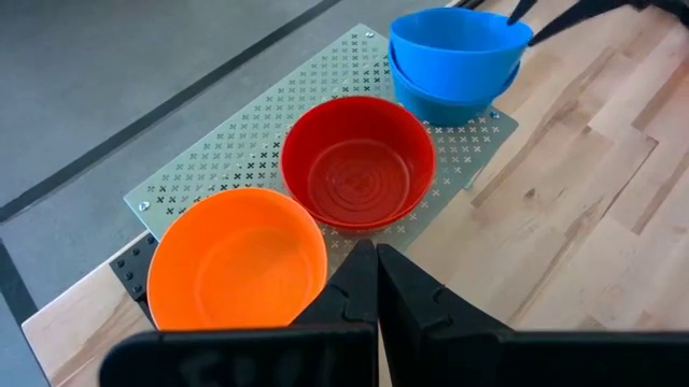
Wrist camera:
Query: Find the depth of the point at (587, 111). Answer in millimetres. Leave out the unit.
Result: 486
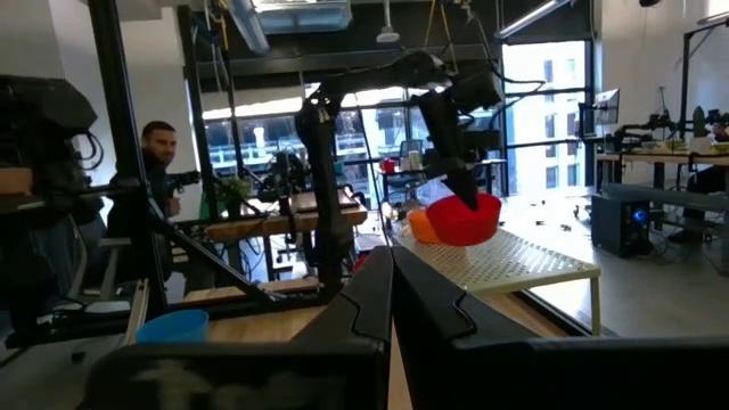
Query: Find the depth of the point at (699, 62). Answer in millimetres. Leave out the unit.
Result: 4008
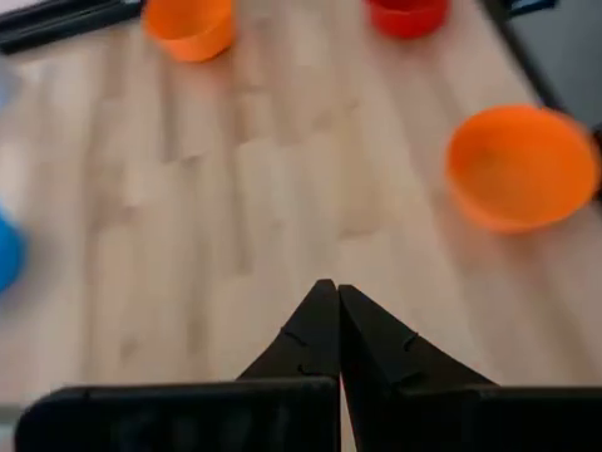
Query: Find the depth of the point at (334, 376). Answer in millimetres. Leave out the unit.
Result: 62
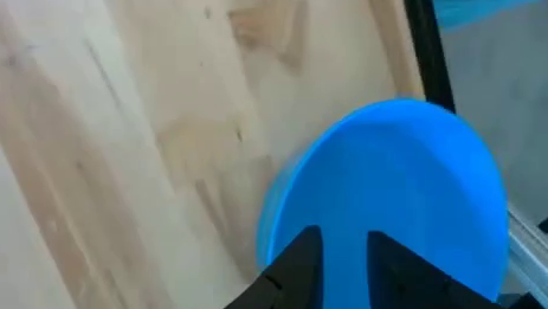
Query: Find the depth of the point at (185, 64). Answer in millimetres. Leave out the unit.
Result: 159
